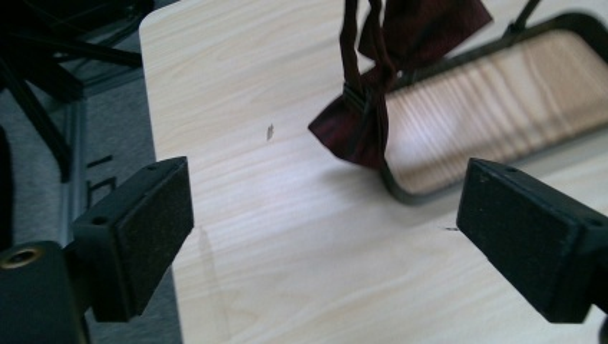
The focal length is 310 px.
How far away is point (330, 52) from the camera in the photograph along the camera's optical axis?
0.305 metres

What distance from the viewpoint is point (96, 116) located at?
1.145 m

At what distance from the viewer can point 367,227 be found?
23.7cm

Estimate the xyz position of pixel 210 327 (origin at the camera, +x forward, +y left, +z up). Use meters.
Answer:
(0.229, 0.070, -0.115)

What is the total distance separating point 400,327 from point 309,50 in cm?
25.5

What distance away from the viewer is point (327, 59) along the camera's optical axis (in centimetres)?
30.2

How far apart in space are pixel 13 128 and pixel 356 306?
1508 millimetres

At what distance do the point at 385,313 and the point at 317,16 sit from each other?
287 millimetres

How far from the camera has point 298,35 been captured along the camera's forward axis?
32.0 centimetres

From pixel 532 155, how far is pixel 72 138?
135.4 cm

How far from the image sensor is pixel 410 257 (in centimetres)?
22.5

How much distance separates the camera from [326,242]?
238 millimetres

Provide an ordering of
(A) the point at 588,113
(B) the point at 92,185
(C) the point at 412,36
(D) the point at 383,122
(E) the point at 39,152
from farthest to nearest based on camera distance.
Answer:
(E) the point at 39,152 → (B) the point at 92,185 → (A) the point at 588,113 → (D) the point at 383,122 → (C) the point at 412,36

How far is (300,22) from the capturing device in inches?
12.85

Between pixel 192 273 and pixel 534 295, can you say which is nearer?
pixel 534 295

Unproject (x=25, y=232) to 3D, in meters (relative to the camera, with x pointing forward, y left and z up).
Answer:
(1.009, 0.911, -0.198)

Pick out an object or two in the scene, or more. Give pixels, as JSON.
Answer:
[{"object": "bow tie", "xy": [359, 129]}]

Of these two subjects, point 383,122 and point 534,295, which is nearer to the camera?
point 534,295
